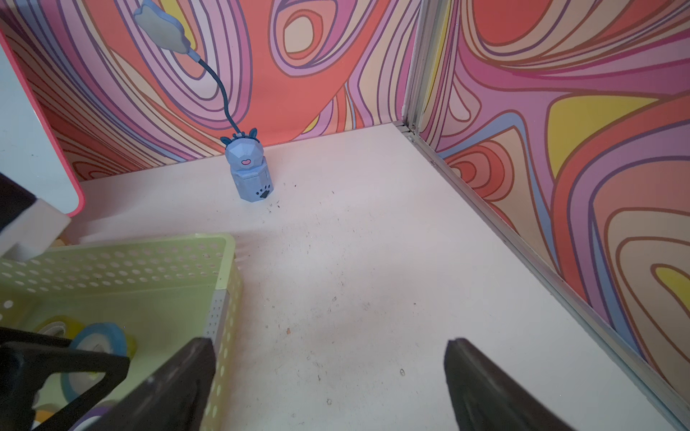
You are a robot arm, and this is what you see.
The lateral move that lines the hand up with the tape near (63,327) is 31.8 centimeters to the left.
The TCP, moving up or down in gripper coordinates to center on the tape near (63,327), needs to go 14.6 centimeters down.
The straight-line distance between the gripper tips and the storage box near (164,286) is 31.1 centimeters.
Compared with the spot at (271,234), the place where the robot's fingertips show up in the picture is lower.
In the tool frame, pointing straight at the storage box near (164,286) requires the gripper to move down.
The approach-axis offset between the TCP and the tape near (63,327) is 13.1 centimeters.
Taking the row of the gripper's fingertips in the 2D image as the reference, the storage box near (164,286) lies above it.
